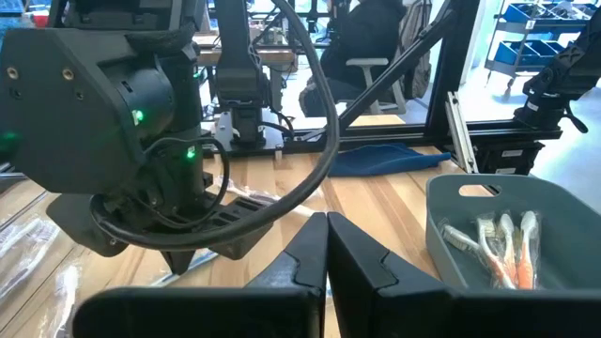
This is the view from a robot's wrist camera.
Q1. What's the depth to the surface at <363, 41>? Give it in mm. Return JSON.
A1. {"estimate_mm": 1788}

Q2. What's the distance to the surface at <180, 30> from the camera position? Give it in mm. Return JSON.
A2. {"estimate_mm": 178}

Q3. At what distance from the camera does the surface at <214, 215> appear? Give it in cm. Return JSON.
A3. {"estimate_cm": 22.4}

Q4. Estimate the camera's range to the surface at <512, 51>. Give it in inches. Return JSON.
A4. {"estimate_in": 138.8}

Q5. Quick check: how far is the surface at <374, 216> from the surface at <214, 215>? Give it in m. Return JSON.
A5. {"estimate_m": 0.243}

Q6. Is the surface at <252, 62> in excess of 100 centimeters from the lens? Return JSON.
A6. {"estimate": false}

